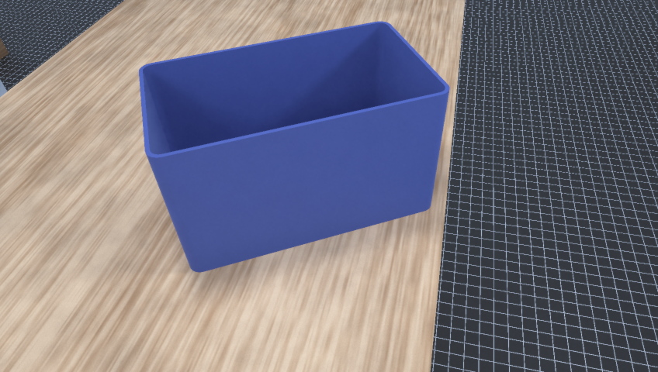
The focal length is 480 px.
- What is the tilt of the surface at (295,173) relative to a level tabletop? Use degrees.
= 90
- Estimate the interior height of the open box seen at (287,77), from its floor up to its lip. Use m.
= 0.14
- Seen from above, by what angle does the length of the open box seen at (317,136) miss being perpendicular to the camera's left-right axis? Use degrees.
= 74
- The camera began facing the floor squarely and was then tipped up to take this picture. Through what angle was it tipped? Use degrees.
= 46
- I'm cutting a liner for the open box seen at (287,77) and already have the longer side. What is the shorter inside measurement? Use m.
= 0.14
